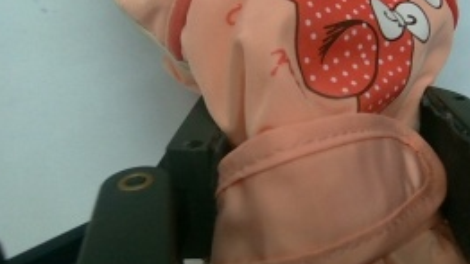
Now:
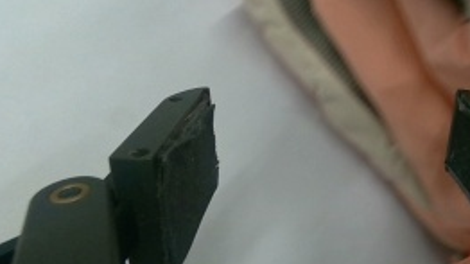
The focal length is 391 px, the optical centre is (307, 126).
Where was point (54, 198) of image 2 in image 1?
on the gripper
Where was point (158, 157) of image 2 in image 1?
on the gripper
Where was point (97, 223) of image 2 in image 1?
on the gripper
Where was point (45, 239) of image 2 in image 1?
on the gripper
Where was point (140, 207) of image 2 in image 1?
on the gripper
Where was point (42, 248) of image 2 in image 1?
on the gripper
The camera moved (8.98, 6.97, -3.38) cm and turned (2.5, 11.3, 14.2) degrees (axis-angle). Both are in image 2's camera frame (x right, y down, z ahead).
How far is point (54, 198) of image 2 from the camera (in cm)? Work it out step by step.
Match in image 1: it moves with the camera, so can't triangulate
Depth by eye ≈ 6.9 cm
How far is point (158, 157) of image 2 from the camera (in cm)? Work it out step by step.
Match in image 1: it moves with the camera, so can't triangulate
Depth by eye ≈ 7.4 cm
